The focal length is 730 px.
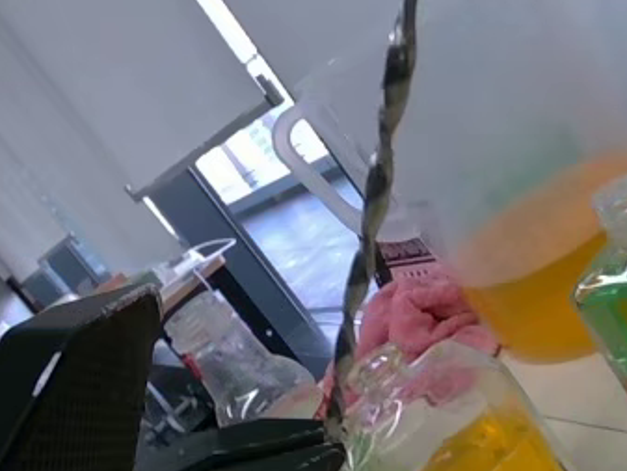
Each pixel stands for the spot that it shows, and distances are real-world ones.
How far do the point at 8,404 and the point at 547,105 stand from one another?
17.90 inches

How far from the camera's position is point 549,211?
48.0 cm

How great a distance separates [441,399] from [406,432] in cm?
2.3

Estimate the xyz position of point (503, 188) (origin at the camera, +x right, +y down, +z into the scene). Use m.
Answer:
(0.128, -0.031, 0.488)

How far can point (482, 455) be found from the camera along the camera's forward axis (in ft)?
1.087

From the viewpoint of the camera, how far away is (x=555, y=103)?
47.0 cm

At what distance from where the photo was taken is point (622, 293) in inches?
14.89

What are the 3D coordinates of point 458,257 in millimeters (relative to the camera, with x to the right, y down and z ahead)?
(106, 17, 532)

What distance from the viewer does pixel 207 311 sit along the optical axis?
0.434 m

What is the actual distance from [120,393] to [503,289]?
459 mm

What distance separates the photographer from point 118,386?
3.33 inches

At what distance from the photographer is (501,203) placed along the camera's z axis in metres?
0.491

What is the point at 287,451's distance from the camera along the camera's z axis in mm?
165

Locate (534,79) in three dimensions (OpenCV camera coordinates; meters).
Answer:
(0.143, -0.101, 0.467)

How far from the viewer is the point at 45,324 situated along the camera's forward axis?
0.074 meters

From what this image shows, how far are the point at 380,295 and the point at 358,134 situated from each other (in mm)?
217
